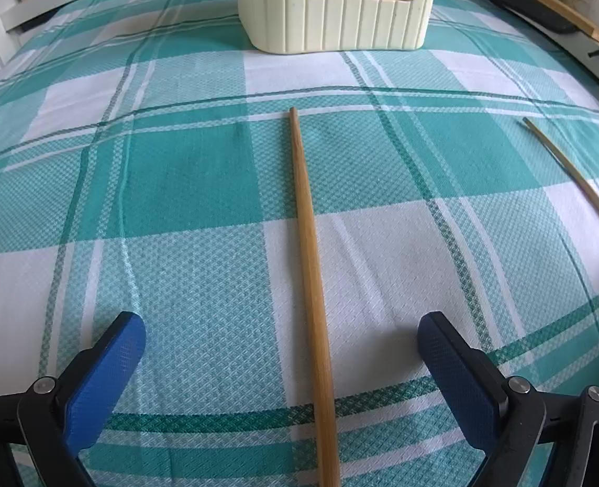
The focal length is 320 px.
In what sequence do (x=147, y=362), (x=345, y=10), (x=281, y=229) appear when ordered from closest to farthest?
(x=147, y=362) < (x=281, y=229) < (x=345, y=10)

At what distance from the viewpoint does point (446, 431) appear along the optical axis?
0.303ft

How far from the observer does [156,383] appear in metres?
0.098

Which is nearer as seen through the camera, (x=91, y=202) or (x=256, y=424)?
(x=256, y=424)

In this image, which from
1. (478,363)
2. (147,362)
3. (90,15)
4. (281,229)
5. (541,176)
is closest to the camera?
(478,363)

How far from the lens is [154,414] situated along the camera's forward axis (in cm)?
9.2

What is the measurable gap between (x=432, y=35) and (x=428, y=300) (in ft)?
0.970

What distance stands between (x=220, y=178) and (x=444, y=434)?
0.145 meters

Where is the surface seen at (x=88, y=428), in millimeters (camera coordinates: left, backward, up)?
(54, -61, -50)

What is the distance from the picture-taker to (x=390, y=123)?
0.581ft

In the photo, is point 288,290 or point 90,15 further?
point 90,15

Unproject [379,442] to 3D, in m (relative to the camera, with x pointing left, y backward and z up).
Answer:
(-0.028, -0.092, -0.067)

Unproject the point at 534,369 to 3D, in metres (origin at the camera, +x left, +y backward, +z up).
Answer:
(-0.099, -0.102, -0.054)

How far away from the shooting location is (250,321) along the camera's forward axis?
0.113 meters

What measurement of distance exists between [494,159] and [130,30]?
0.371 metres

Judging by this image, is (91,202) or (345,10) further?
(345,10)

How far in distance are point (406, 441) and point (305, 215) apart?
9.8 centimetres

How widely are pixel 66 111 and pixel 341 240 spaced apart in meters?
0.221

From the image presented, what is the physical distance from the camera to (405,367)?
106 millimetres

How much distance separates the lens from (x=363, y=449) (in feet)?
0.297

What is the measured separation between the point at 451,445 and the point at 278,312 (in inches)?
3.24

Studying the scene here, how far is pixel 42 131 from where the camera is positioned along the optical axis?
0.170 m

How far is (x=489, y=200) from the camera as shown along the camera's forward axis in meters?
0.150
